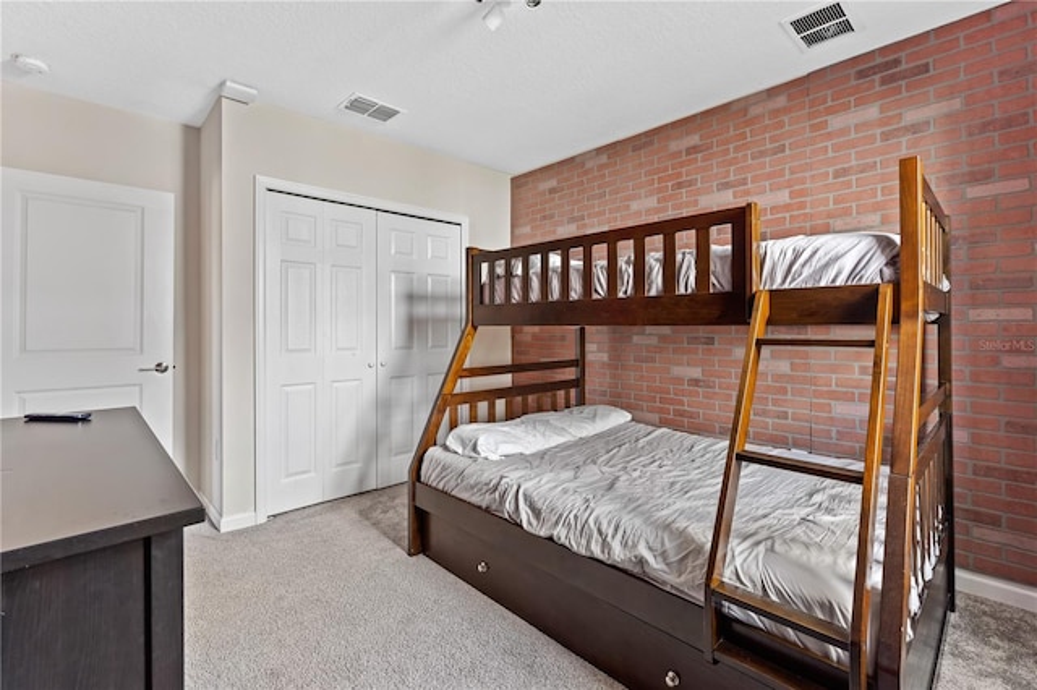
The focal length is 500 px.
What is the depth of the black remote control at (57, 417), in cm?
160.6
